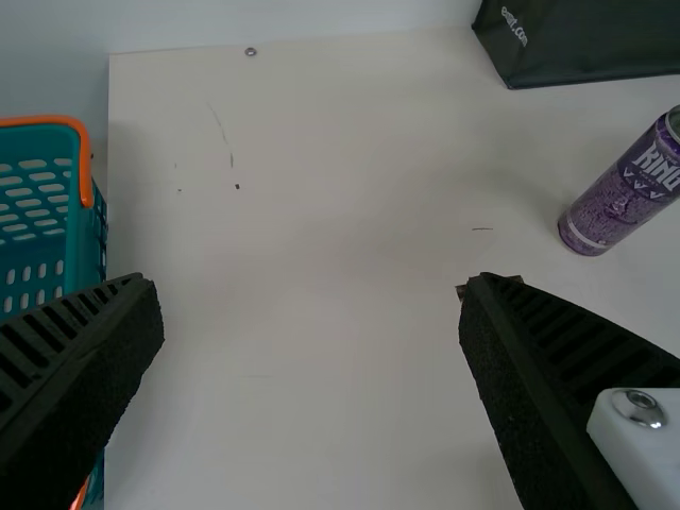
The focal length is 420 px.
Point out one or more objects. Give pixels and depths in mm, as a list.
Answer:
- can [625, 198]: 346 mm

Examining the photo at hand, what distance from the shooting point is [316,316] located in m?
0.370

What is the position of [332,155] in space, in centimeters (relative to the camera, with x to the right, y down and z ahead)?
(-0.9, -10.1, 45.4)

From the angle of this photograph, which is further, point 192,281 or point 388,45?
point 388,45

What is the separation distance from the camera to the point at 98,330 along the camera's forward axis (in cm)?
8.9

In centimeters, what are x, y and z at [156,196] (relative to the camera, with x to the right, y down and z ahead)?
(-18.4, -5.2, 41.4)

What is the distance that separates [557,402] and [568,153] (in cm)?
49.3

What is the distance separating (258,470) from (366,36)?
51.9 centimetres

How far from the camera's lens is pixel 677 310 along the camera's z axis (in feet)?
1.317

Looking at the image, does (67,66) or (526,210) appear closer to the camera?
(526,210)

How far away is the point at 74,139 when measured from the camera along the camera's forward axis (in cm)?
37.1

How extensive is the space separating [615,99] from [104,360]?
0.647 metres

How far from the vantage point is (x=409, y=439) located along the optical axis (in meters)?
0.329

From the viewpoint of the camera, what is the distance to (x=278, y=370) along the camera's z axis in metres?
0.346

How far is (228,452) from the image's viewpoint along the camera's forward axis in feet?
1.032

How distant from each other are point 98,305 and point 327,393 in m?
0.268

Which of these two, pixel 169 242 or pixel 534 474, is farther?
pixel 169 242

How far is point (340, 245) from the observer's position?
40.4cm
